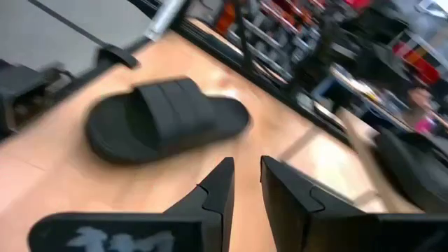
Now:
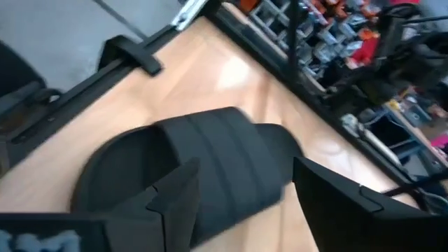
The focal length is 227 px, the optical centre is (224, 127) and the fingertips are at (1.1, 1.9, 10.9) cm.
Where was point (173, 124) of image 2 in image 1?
[146, 87]
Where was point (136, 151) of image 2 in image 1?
[122, 104]
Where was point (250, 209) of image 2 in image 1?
[196, 131]
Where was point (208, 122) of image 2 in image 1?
[170, 86]
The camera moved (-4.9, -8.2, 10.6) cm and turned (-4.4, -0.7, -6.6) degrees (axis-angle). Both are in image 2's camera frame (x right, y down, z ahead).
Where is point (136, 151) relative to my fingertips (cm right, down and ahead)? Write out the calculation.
In image 1: (122, 104)
Lens distortion: small
Without the rotation = (122, 104) rotated by (4.4, 0.7, 6.6) degrees = (128, 75)
Disparity in y = 75 - 151 = -76 px
Pixels from centre = 75 - 127 = -52 px
Depth = (focal length · move down - pixels from centre · move ahead) / disparity = (227 · (-8.2) - (-52) · 10.6) / (-76) = (-1861.4 - (-551.2)) / (-76) = -1310.2 / (-76) = 17.2 cm
Right of the camera = (x - centre x) · depth / focal length = (136 - 224) · 17.2 / 227 = -6.7 cm
Down from the camera = (y - centre y) · depth / focal length = (151 - 127) · 17.2 / 227 = 1.8 cm
From the fingertips = (right, down, depth) - fingertips = (-6.7, 1.8, 17.2) - (1.1, 1.9, 10.9) = (-7.8, -0.1, 6.3) cm
Between the fingers? no
